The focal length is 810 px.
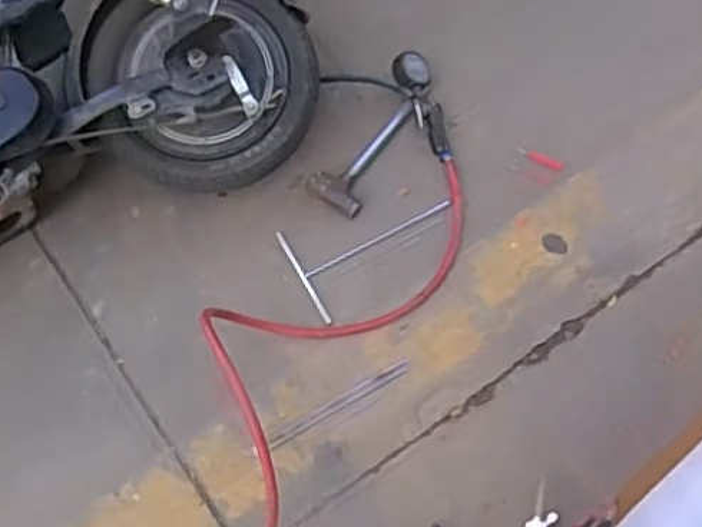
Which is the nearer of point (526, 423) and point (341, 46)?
point (526, 423)

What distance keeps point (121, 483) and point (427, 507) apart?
1.518 feet

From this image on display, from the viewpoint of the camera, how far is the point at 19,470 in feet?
4.056

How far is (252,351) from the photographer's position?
4.175ft

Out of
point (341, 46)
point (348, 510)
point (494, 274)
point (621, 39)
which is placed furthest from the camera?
point (341, 46)

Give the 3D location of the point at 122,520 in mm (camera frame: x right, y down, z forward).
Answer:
(-338, 381, 1208)

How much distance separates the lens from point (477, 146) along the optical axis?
55.84 inches

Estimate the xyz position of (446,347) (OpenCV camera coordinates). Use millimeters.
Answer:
(154, 135, 1314)

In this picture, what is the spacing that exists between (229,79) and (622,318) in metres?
0.739

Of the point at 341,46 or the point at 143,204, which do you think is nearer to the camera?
the point at 143,204

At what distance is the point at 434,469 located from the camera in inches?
49.14

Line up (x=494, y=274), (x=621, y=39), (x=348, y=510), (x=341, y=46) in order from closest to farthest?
(x=348, y=510) < (x=494, y=274) < (x=621, y=39) < (x=341, y=46)

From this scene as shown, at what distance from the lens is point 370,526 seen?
1214 mm

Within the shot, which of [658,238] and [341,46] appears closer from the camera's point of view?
[658,238]

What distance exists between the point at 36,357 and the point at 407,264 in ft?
2.015

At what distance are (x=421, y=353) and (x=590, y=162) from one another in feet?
1.519

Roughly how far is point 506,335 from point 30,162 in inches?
30.73

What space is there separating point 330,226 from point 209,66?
33.2cm

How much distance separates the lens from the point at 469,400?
4.218ft

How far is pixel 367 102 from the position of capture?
1409mm

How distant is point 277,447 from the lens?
1.239 m

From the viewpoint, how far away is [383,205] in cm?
137.0

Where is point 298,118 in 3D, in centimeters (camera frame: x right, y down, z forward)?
(-8.2, -22.8, 127.1)
